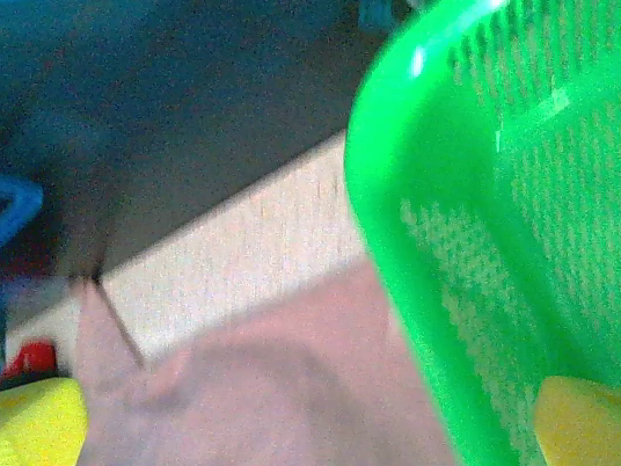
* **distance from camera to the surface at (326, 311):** 34.3 centimetres
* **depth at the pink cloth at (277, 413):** 36.5 centimetres
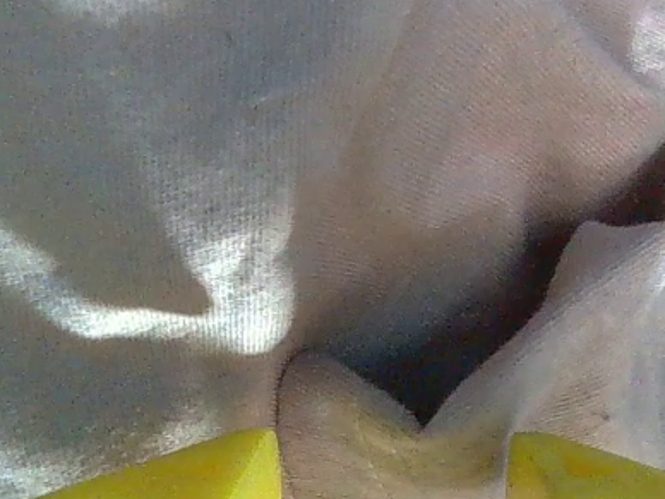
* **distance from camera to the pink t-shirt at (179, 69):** 9.6 centimetres
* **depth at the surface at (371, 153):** 11.0 centimetres
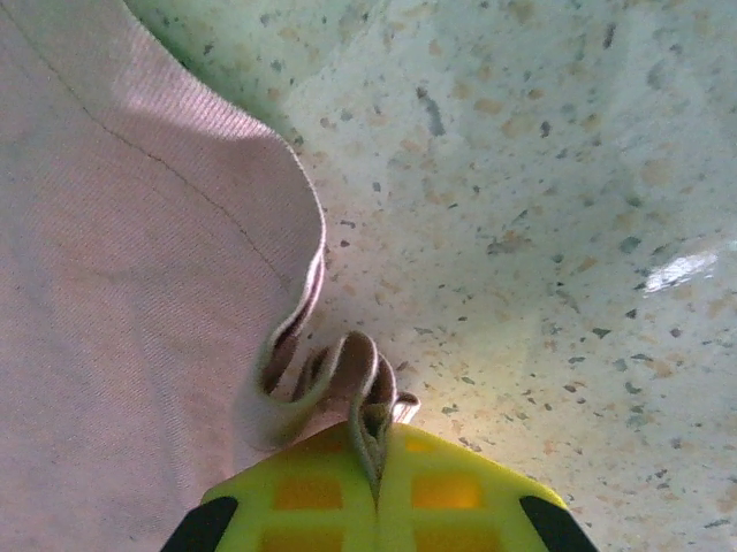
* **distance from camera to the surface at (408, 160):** 7.5 centimetres
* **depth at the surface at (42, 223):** 8.9 centimetres
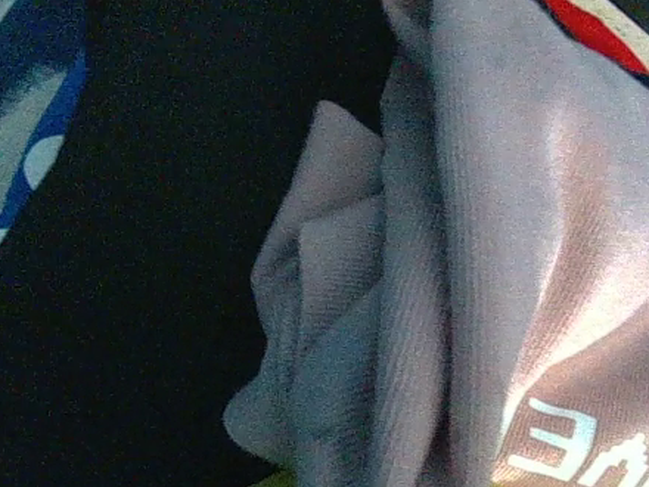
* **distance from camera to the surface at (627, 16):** 29.5 centimetres
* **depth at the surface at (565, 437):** 9.5 centimetres
